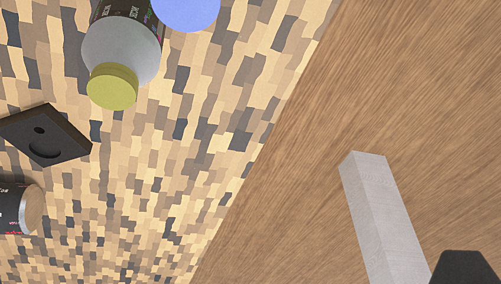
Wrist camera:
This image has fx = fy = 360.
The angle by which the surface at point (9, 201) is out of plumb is 15°.
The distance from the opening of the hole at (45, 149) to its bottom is 0.2 in.
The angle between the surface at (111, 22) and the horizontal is 90°.
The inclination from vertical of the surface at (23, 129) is 90°.
